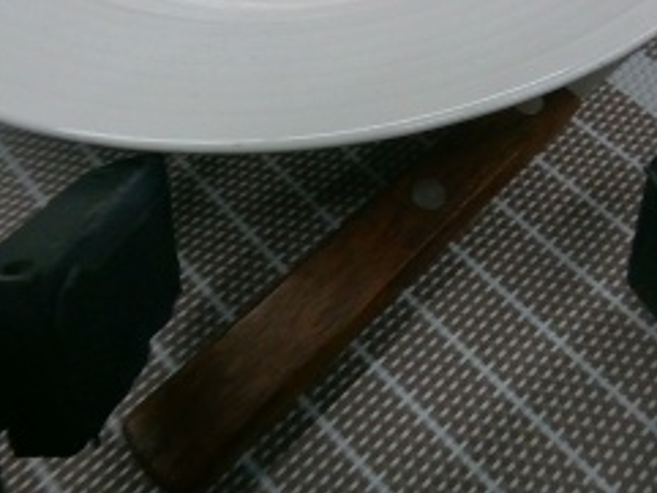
### Find the true width of the wooden knife handle at pixel (230, 393).
1.3 cm

### What is the length of the wooden knife handle at pixel (230, 393) at its widest or tallest, whichever is longer?
(A) 19.9 cm
(B) 9.3 cm
(C) 2.0 cm
(D) 4.3 cm
B

### Let me know the depth of the wooden knife handle at pixel (230, 393).
(A) 8.3 cm
(B) 16.1 cm
(C) 60.3 cm
(D) 31.1 cm
A

